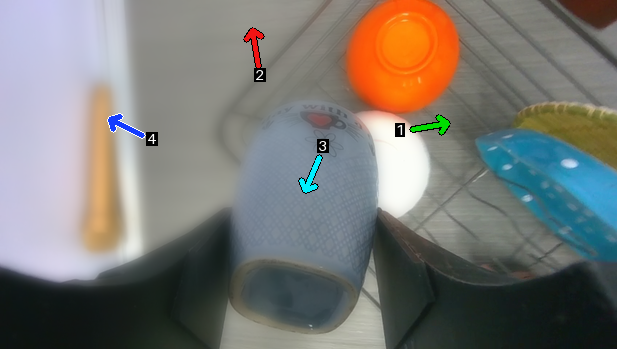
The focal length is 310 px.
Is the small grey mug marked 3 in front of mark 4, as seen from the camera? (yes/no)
Yes
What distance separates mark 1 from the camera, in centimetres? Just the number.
34.6
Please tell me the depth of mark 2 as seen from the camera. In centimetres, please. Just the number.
37.1
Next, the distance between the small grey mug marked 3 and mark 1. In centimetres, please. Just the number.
28.8
